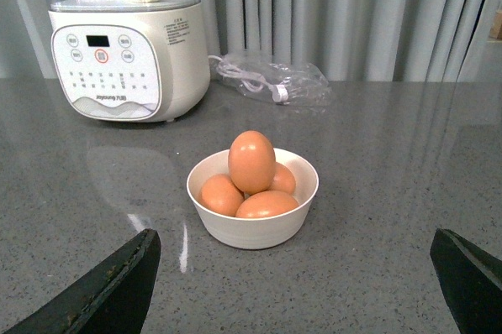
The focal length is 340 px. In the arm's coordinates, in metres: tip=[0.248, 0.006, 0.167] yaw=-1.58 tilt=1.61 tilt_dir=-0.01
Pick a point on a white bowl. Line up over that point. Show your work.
White bowl: at (254, 227)
Going straight down, the gripper lands: below the image
Gap right in the image ≈ -0.017 m
Gap up in the image ≈ 0.130 m
Image right, in the arm's axes = (cos(yaw), sin(yaw)) = (cos(-1.58), sin(-1.58)) = (-0.009, -1.000)
Image up, in the arm's axes = (-sin(yaw), cos(yaw)) = (1.000, -0.009)
Move = gap right · image right + gap up · image up = -0.017 · (-0.009, -1.000) + 0.130 · (1.000, -0.009) = (0.130, 0.016) m
Target = tip + move = (0.248, 0.006) + (0.130, 0.016) = (0.378, 0.022) m
Length of the move = √(0.130² + 0.016²) = 0.131 m
Lined up before the move (within 0.02 m)? 0.131 ≥ 0.02, so no
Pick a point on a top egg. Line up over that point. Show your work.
Top egg: at (252, 162)
Going straight down, the gripper lands: below the image
Gap right in the image ≈ -0.018 m
Gap up in the image ≈ 0.174 m
Image right, in the arm's axes = (cos(yaw), sin(yaw)) = (cos(-1.58), sin(-1.58)) = (-0.009, -1.000)
Image up, in the arm's axes = (-sin(yaw), cos(yaw)) = (1.000, -0.009)
Move = gap right · image right + gap up · image up = -0.018 · (-0.009, -1.000) + 0.174 · (1.000, -0.009) = (0.174, 0.016) m
Target = tip + move = (0.248, 0.006) + (0.174, 0.016) = (0.422, 0.022) m
Length of the move = √(0.174² + 0.016²) = 0.175 m
Lined up before the move (within 0.02 m)? 0.175 ≥ 0.02, so no
